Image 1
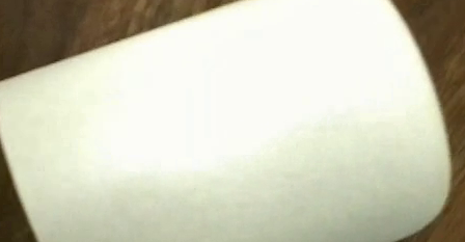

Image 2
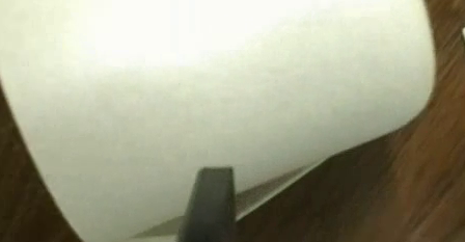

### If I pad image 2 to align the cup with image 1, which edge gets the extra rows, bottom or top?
top

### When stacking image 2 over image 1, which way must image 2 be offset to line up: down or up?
down

